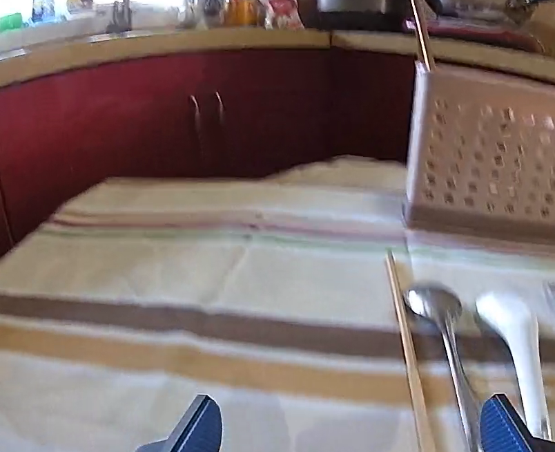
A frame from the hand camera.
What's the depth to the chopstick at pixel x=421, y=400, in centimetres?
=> 19.3cm
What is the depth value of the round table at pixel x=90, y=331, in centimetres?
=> 25.4cm
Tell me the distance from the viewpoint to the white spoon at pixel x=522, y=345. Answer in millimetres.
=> 206mm
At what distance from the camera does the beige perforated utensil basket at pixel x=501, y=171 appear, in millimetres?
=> 334mm
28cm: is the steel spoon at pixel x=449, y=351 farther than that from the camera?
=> Nope
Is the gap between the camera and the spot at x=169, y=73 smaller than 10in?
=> Nope
